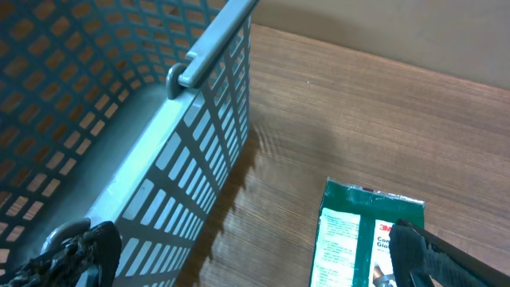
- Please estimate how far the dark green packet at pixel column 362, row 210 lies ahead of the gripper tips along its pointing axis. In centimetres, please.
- About 21.7 cm
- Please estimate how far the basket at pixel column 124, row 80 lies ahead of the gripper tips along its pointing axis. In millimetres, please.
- About 371 mm
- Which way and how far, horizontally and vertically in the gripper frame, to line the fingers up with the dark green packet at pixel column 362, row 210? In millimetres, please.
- Right: 151 mm, down: 174 mm
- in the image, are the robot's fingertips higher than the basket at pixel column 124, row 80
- No
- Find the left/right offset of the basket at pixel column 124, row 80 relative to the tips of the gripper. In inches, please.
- Left: 8.8 in
